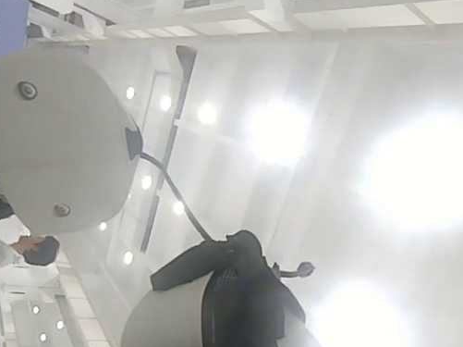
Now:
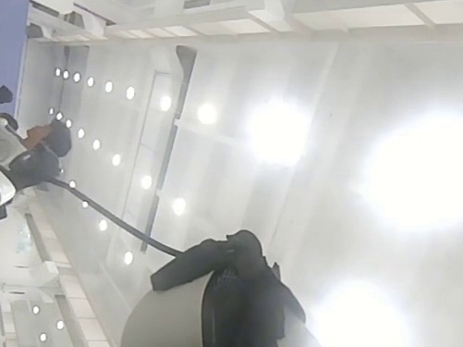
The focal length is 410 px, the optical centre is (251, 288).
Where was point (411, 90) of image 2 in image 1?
[411, 90]
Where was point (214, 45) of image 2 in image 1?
[214, 45]
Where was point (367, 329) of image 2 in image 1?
[367, 329]
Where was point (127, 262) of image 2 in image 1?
[126, 262]
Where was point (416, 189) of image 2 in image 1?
[416, 189]
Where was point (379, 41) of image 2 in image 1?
[379, 41]
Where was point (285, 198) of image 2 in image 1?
[285, 198]
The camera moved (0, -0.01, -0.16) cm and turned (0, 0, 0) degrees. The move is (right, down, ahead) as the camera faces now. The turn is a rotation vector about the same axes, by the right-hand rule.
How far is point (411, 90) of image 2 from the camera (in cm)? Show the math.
In image 1: (411, 90)
Lens distortion: small
Corrected for the turn = (411, 90) rotated by (0, 0, 0) degrees = (411, 90)
Parallax in x = 411 − 411 = 0 px, too small to triangulate
Depth ≈ 505.1 cm
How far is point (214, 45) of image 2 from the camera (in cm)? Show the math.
In image 1: (214, 45)
Lens distortion: small
Corrected for the turn = (214, 45) rotated by (0, 0, 0) degrees = (214, 45)
Parallax in x = 214 − 214 = 0 px, too small to triangulate
Depth ≈ 667.2 cm
